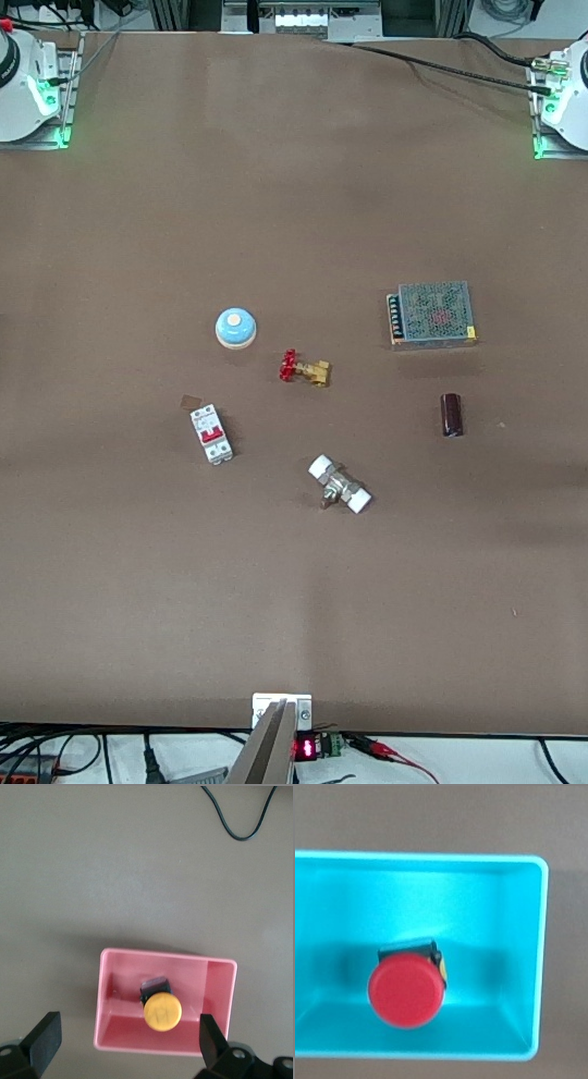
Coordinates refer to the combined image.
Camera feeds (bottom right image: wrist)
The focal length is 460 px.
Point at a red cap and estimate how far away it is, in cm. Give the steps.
Location: (406, 992)
Opposite edges: (379, 963), (433, 1017)
Size in pixels = √((433 − 379)² + (1017 − 963)²) = 76 px
True size ≈ 3.8 cm
Depth = focal length × true size ÷ size in pixels = 460 × 3.8 ÷ 76 = 23.0 cm
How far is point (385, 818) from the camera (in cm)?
29.2
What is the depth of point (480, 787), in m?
0.289
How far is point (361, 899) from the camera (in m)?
0.301
